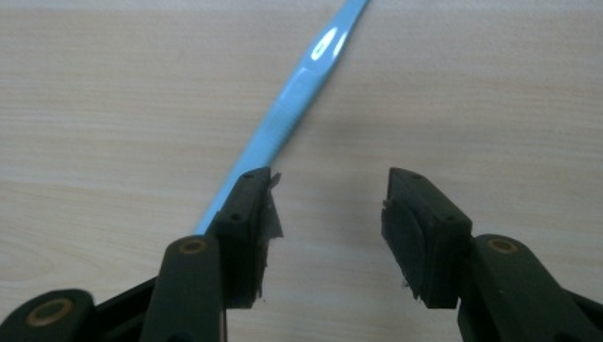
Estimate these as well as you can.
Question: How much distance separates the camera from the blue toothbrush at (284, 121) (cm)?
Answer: It's roughly 12.8 cm from the lens.

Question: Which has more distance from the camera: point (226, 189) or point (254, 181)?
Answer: Point (226, 189) is deeper.

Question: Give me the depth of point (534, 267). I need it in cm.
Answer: It's roughly 5.7 cm from the lens.

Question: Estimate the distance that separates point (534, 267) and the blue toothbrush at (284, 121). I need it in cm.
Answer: Roughly 9.4 cm in a straight line.

